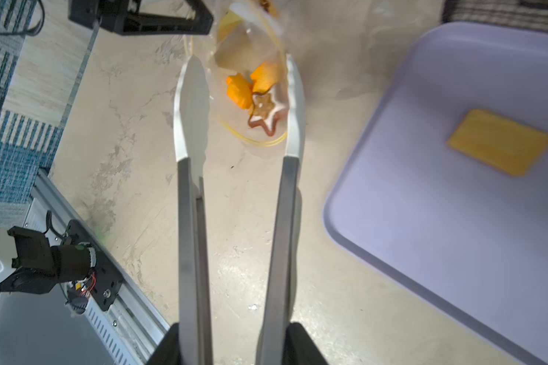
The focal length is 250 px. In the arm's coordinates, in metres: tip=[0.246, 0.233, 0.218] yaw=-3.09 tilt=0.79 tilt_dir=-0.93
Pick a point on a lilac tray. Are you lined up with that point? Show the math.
Lilac tray: pixel (462, 246)
Going straight down, the gripper lands at: (238, 340)
Offset right in the picture ≈ 0.113 m
Offset up in the picture ≈ 0.032 m
Picture right, in the arm's axes = (cos(yaw), sin(yaw)) = (cos(-3.09), sin(-3.09)) = (-0.999, -0.052)
Picture up, in the arm's axes = (-sin(yaw), cos(yaw)) = (0.052, -0.999)
Move = offset right · picture right + offset up · picture up = 0.113 · (-0.999, -0.052) + 0.032 · (0.052, -0.999) = (-0.111, -0.038) m
Goal = tip + move = (0.246, 0.233) + (-0.111, -0.038) = (0.135, 0.195) m
Length of the move = √((-0.111)² + (-0.038)²) = 0.117 m
Lined up (within 0.02 m)? 0.117 ≥ 0.02, so no
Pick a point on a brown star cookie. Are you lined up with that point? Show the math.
Brown star cookie: pixel (264, 113)
Going straight down, the gripper lands at: (238, 340)
Offset right in the picture ≈ -0.063 m, ignoring height (the point only appears right of the landing spot because of the viewpoint)
Offset up in the picture ≈ 0.181 m
Picture right, in the arm's axes = (cos(yaw), sin(yaw)) = (cos(-3.09), sin(-3.09)) = (-0.999, -0.052)
Picture up, in the arm's axes = (-sin(yaw), cos(yaw)) = (0.052, -0.999)
Move = offset right · picture right + offset up · picture up = -0.063 · (-0.999, -0.052) + 0.181 · (0.052, -0.999) = (0.072, -0.178) m
Goal = tip + move = (0.246, 0.233) + (0.072, -0.178) = (0.318, 0.055) m
Length of the move = √(0.072² + (-0.178)²) = 0.192 m
Lined up (within 0.02 m)? 0.192 ≥ 0.02, so no
